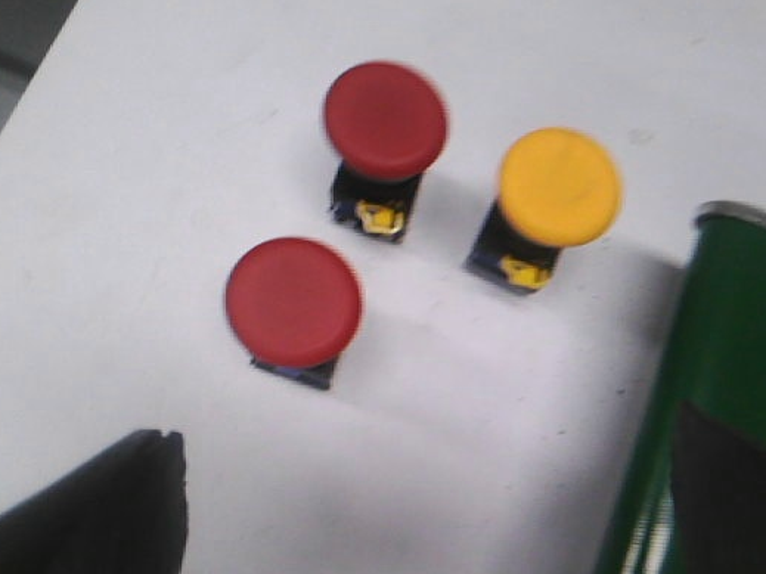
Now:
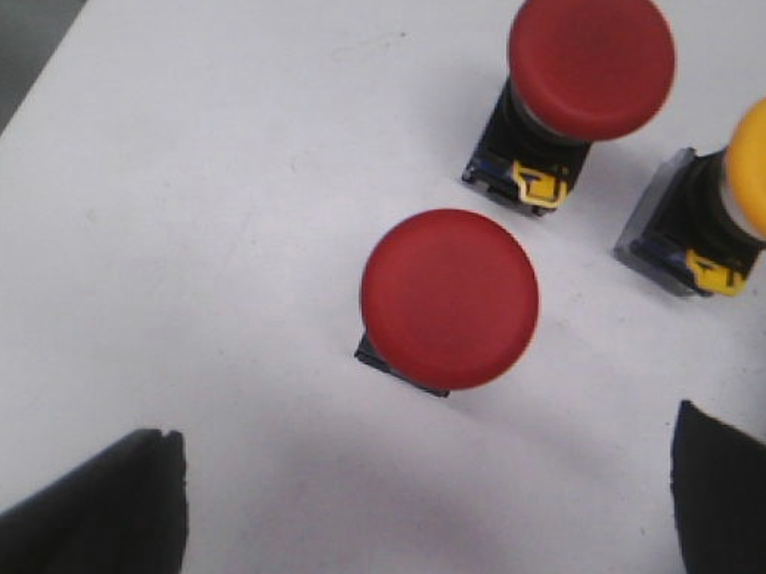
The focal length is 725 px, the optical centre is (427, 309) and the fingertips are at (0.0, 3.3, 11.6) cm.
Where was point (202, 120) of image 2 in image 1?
[116, 192]
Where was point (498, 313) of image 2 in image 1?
[328, 309]
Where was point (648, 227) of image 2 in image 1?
[477, 242]
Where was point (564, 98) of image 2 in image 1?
[369, 151]
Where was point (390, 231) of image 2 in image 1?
[242, 257]
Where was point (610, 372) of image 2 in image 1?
[469, 362]
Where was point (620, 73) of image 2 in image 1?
[406, 129]
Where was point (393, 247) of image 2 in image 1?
[244, 268]
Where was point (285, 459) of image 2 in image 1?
[205, 456]
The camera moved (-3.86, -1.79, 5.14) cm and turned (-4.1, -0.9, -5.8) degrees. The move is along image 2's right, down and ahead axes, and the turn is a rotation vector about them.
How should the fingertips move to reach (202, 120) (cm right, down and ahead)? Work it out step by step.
Match in image 1: (116, 192)
Lens distortion: small
Without the rotation = (116, 192) rotated by (4.1, 0.9, 5.8) degrees = (141, 108)
Parallax in x = 141 - 202 = -61 px
Pixels from centre = 141 - 427 = -286 px
Depth = (focal length * move right - pixels from centre * move ahead) / parallax = (725 * (-3.86) - (-286) * 5.14) / (-61) = (-2798.5 - (-1470.04)) / (-61) = -1328.46 / (-61) = 21.8 cm
Right of the camera = (x - centre x) * depth / focal length = (202 - 427) * 21.8 / 725 = -6.8 cm
Down from the camera = (y - centre y) * depth / focal length = (120 - 309) * 21.8 / 725 = -5.7 cm
Offset = (right, down, depth) - fingertips = (-6.8, -5.7, 21.8) - (0.0, 3.3, 11.6) = (-6.8, -9.0, 10.2) cm
Between the fingers? no
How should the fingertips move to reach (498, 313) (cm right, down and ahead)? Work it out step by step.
Match in image 1: (328, 309)
Lens distortion: small
Without the rotation = (328, 309) rotated by (4.1, 0.9, 5.8) degrees = (342, 248)
Parallax in x = 342 - 498 = -156 px
Pixels from centre = 342 - 427 = -85 px
Depth = (focal length * move right - pixels from centre * move ahead) / parallax = (725 * (-3.86) - (-85) * 5.14) / (-156) = (-2798.5 - (-436.9)) / (-156) = -2361.6 / (-156) = 15.1 cm
Right of the camera = (x - centre x) * depth / focal length = (498 - 427) * 15.1 / 725 = 1.5 cm
Down from the camera = (y - centre y) * depth / focal length = (313 - 309) * 15.1 / 725 = 0.1 cm
Offset = (right, down, depth) - fingertips = (1.5, 0.1, 15.1) - (0.0, 3.3, 11.6) = (1.5, -3.2, 3.5) cm
Between the fingers? no
